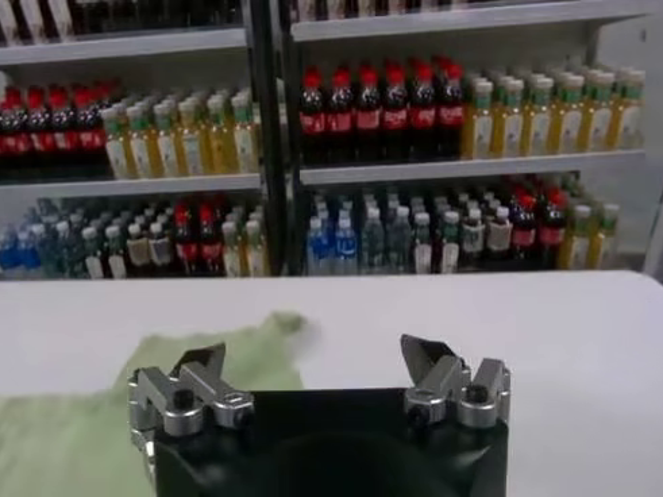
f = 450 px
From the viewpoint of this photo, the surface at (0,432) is 33.2 cm away.
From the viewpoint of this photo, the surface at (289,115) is 117.4 cm away.
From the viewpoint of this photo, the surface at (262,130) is 108.1 cm away.
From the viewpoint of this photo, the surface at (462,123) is 120.0 cm away.
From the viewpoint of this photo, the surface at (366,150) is 122.5 cm away.
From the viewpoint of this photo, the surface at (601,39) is 139.0 cm away.
